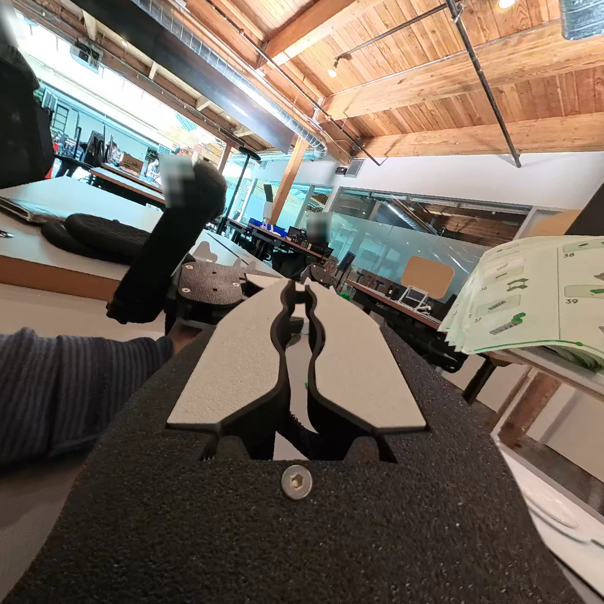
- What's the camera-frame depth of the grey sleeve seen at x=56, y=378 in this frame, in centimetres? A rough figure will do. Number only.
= 14
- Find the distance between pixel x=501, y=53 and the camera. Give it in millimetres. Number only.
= 2556
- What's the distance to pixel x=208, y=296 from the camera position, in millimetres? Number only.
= 186
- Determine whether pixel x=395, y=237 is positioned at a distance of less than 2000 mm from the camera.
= No.
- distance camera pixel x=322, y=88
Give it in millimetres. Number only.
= 4553
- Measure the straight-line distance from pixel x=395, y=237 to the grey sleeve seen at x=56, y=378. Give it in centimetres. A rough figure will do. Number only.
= 502
